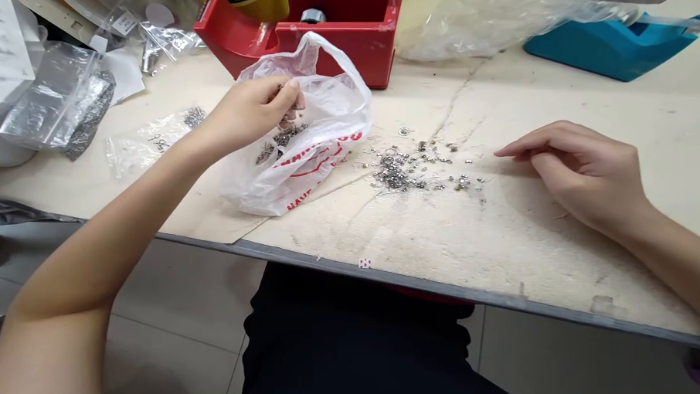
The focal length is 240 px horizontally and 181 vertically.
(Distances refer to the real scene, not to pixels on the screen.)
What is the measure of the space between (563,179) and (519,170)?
6.7 centimetres

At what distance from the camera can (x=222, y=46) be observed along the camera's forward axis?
8.57 inches

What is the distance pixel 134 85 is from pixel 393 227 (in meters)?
0.433

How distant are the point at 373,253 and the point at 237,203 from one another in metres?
0.156

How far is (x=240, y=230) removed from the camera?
0.901ft

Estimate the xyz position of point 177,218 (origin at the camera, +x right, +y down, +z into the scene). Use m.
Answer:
(-0.213, 0.036, 0.282)

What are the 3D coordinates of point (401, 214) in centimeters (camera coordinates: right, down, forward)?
(5.2, 2.2, 27.4)

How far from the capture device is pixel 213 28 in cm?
20.3

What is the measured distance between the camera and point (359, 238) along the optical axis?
0.891 feet

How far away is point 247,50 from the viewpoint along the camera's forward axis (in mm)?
235

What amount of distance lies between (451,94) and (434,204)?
0.568 ft

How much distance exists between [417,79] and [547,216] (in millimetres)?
239

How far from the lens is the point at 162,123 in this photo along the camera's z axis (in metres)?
0.288

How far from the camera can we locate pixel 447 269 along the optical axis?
10.51 inches

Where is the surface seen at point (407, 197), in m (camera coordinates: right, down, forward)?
(0.059, 0.000, 0.275)

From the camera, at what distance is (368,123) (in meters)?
0.227

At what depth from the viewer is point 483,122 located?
280 millimetres
